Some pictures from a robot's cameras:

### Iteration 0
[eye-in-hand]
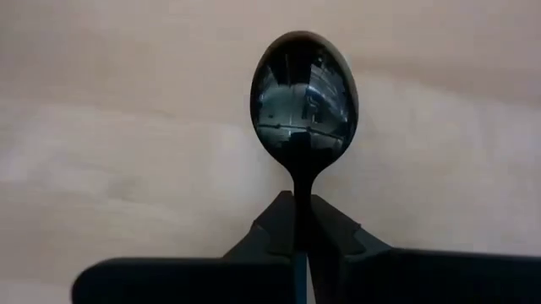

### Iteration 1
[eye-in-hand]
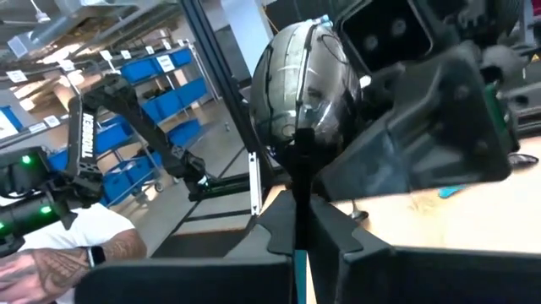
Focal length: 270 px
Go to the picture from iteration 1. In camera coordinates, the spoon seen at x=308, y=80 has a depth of 98 mm.
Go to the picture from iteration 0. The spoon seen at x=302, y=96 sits 95 mm from the camera.
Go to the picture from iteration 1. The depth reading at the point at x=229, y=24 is 4609 mm.
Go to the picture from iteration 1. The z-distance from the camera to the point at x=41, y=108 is 3240 mm.
